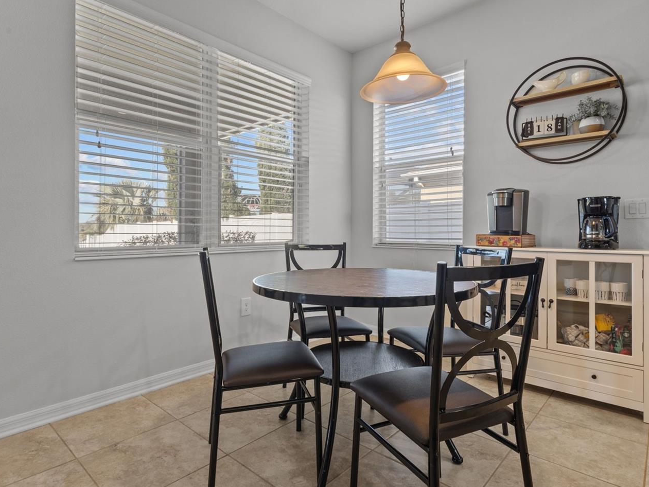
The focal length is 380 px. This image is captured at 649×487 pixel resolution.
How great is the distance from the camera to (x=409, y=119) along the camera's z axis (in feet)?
11.3

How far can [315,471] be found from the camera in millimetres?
1614

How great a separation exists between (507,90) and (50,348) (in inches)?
133

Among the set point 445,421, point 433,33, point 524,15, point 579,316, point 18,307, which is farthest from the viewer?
point 433,33

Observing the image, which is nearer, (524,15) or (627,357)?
(627,357)

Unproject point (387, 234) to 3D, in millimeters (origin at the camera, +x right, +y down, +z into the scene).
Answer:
(606, -90, 3647)

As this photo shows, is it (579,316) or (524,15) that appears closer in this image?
(579,316)

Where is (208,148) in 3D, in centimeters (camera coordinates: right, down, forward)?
(-82, -68, 269)

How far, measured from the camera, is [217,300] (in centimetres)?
274

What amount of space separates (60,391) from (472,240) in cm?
290

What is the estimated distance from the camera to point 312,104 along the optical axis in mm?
3442

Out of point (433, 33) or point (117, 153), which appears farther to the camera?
point (433, 33)

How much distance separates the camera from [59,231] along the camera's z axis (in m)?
2.03

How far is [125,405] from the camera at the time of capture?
2211 millimetres

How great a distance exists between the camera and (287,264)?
2.57 meters

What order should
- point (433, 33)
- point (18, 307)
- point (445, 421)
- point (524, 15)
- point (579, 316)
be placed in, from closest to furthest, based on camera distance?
point (445, 421) → point (18, 307) → point (579, 316) → point (524, 15) → point (433, 33)

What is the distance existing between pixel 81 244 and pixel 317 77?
2427 millimetres

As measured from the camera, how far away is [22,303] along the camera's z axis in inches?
75.7

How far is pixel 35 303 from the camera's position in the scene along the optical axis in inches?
77.2

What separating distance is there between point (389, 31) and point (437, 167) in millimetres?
1316

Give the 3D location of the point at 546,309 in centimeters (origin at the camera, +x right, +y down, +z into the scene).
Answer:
(135, 40, 233)

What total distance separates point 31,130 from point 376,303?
1.94 m

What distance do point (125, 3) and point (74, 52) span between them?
1.50ft
